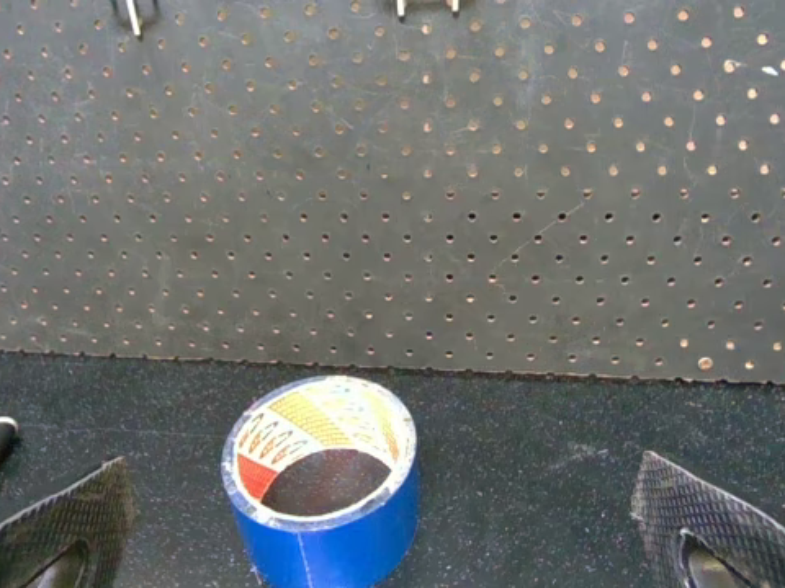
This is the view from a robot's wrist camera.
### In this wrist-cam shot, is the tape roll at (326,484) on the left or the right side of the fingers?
Left

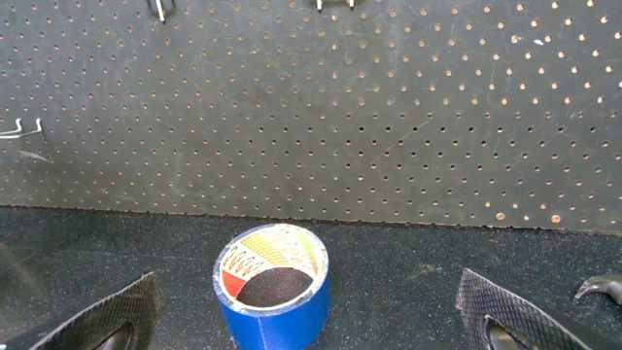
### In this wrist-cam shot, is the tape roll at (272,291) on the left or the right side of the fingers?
Left

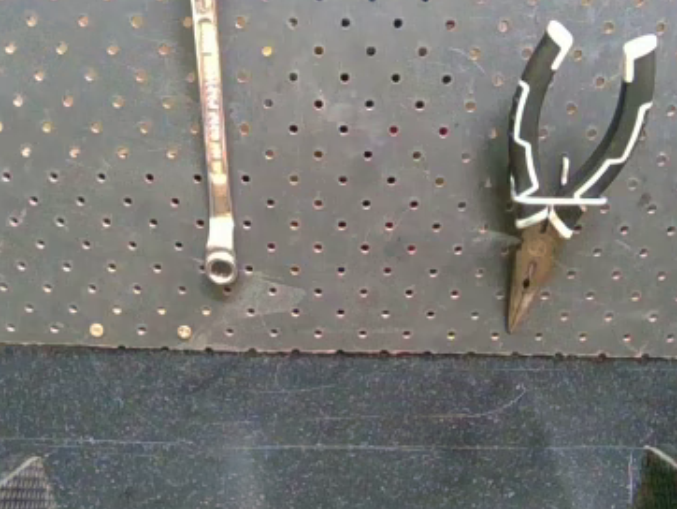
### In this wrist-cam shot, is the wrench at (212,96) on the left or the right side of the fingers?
Left

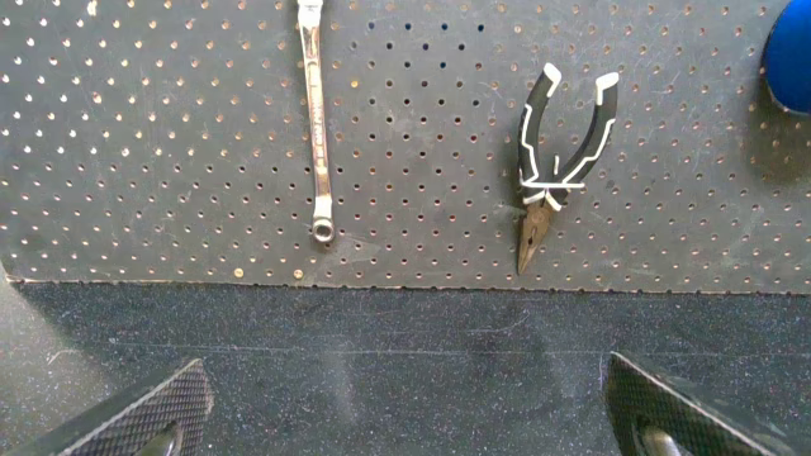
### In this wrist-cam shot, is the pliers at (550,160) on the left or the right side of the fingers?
Right

